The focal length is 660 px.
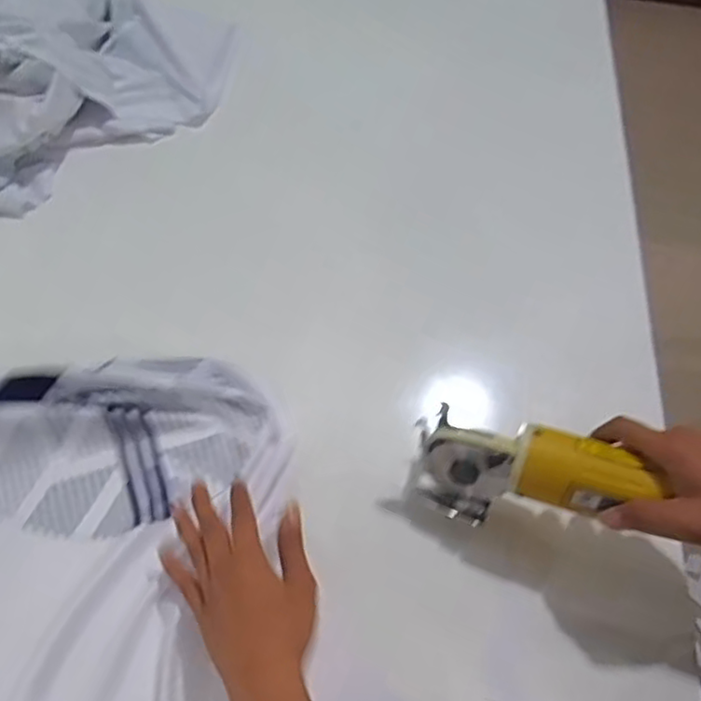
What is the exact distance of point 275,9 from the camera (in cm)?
114.0

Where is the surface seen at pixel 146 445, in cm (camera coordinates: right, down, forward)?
(-18.5, 8.7, 59.3)

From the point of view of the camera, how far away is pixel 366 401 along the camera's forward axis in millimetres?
1434

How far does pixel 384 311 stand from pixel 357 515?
82.8 cm

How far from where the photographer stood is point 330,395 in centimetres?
139.1

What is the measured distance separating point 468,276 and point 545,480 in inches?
33.31

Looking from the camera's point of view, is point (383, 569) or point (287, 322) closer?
point (383, 569)

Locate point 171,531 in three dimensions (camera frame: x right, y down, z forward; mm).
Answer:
(-150, 152, 541)

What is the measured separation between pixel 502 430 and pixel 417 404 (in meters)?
0.211

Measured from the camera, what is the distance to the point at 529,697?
1.699 ft

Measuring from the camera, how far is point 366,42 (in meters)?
1.169

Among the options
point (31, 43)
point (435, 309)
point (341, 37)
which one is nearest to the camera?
point (31, 43)

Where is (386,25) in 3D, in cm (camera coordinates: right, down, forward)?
(5.8, -52.7, 113.2)

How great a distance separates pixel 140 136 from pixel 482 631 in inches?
25.33

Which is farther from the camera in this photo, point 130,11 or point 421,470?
point 130,11

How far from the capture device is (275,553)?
0.491 m

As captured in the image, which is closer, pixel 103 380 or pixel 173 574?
pixel 173 574

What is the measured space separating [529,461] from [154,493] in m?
0.318

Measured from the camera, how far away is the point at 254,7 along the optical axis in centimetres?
113.4

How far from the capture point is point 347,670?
1.677 ft

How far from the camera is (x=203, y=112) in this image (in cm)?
80.3

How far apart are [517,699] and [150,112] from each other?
719 millimetres

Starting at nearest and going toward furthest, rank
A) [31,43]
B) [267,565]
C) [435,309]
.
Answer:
[267,565], [31,43], [435,309]
